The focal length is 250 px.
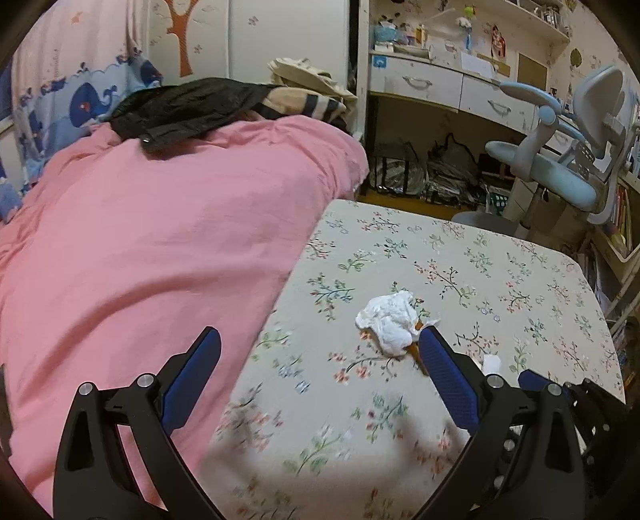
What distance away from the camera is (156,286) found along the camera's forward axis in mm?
164

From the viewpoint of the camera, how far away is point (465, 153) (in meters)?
1.28

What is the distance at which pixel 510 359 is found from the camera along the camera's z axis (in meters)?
0.17

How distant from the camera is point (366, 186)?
1.37 metres

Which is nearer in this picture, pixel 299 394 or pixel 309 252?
pixel 299 394

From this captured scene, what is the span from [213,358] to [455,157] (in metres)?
1.64

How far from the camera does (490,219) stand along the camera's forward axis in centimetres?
87.7

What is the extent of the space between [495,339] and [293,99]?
67.7 cm

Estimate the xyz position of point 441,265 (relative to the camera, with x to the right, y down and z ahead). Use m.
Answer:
(0.151, 0.006, 0.276)

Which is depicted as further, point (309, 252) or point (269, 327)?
point (309, 252)

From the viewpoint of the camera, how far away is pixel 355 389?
16.7 centimetres

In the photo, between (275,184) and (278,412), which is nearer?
(278,412)

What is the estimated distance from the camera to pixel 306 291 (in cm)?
23.9

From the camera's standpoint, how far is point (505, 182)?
46.45 inches

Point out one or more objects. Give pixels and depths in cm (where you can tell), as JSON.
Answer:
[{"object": "light blue chair", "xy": [560, 176]}, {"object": "peel", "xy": [415, 353]}, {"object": "pink duvet", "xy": [160, 220], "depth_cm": 22.0}]

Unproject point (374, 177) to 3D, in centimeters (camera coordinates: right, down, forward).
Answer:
(32.3, -47.7, 134.2)

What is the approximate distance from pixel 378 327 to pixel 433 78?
1110 millimetres

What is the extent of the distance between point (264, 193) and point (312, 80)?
2.293 feet
